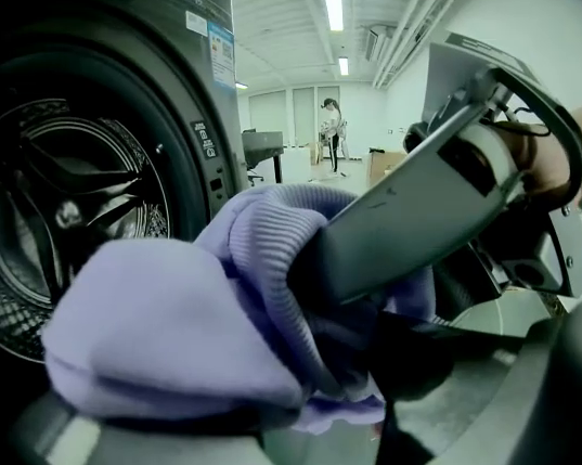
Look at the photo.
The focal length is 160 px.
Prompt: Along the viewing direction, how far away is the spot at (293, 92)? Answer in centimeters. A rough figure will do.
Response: 410 cm

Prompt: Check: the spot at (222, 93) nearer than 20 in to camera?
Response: yes

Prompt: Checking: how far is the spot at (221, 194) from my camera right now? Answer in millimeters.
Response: 244 mm

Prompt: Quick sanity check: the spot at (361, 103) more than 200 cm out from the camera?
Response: yes

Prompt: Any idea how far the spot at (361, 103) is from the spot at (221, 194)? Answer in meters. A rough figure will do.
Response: 5.30 m

